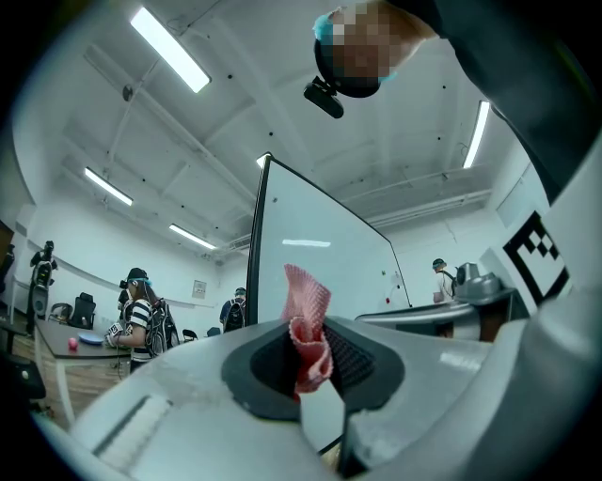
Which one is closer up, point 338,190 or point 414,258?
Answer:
Point 414,258 is closer to the camera.
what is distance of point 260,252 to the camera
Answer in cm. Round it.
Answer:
Estimated at 29cm.
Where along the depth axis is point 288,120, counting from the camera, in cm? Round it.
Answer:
189cm from the camera.
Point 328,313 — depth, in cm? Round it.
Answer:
Maybe 34cm.
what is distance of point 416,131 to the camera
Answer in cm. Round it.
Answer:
Roughly 193cm.
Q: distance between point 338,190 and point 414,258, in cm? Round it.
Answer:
approx 227cm
